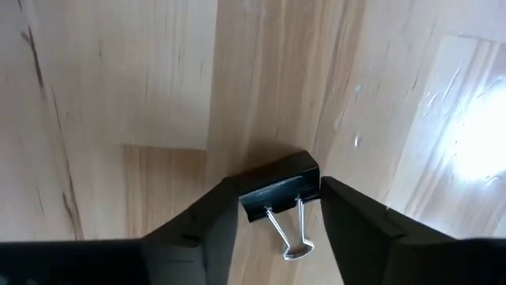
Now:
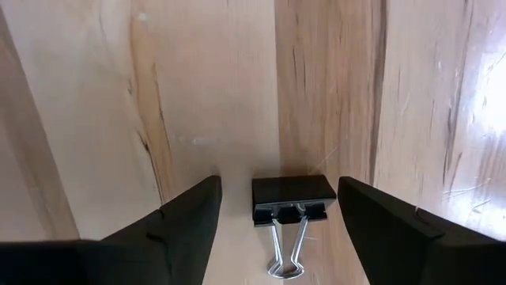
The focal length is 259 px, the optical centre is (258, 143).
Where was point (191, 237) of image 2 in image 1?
on the gripper
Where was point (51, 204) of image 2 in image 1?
out of view
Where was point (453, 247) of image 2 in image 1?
on the gripper
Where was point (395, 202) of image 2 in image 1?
on the gripper
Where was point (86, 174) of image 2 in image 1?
out of view
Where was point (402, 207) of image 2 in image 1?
on the gripper
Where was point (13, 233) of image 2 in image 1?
out of view
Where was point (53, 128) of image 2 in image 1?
out of view
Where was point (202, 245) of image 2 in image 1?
on the gripper
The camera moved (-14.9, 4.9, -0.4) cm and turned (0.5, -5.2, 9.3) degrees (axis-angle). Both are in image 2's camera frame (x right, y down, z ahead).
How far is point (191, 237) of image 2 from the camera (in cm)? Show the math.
Match in image 1: it moves with the camera, so can't triangulate
Depth by eye ≈ 7.3 cm
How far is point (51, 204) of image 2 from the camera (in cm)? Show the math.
Match in image 1: out of view, so can't triangulate
Depth by eye ≈ 9.8 cm
